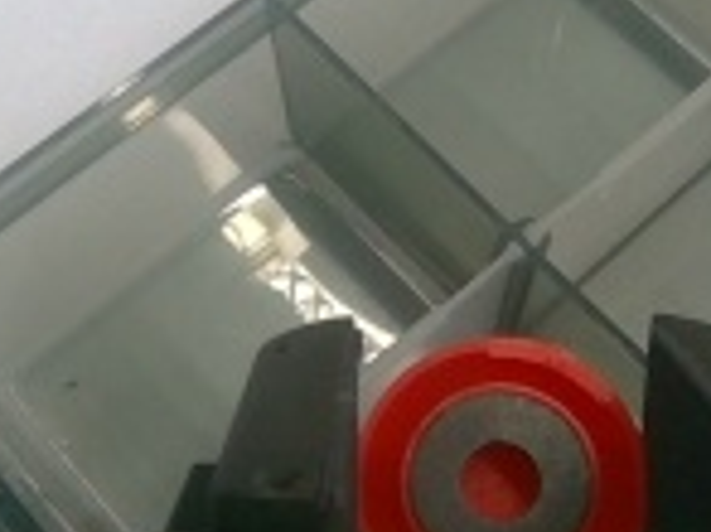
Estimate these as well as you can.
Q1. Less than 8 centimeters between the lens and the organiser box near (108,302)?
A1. no

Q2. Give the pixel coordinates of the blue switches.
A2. blue switches not visible

